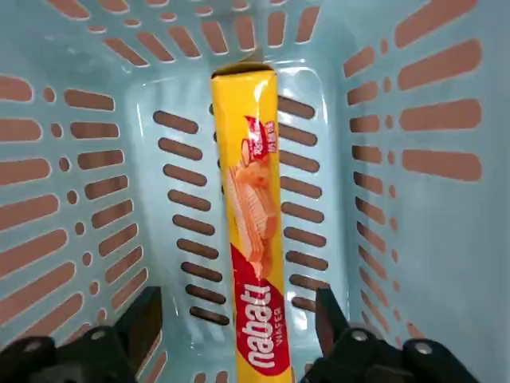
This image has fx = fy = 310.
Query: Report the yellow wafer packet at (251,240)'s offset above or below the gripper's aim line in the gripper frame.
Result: 1in up
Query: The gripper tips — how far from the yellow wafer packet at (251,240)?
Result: approx. 1in
